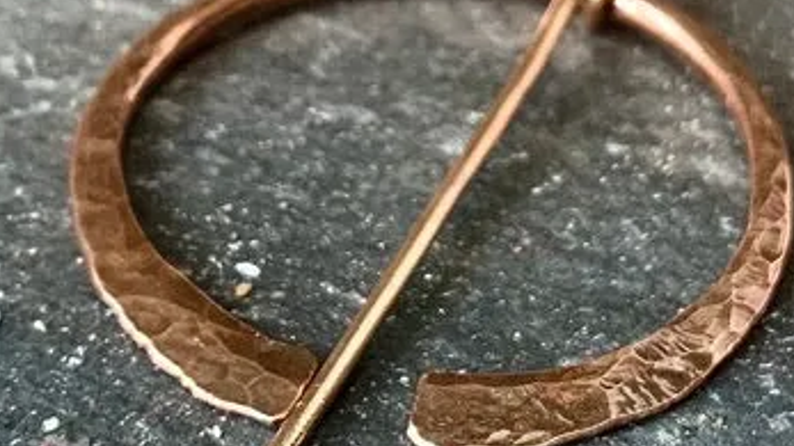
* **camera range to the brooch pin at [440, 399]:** 18 cm
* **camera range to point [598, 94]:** 21 cm
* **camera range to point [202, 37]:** 21 cm
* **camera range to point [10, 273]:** 19 cm
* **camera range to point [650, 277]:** 19 cm
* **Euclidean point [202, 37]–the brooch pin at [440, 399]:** 3 cm
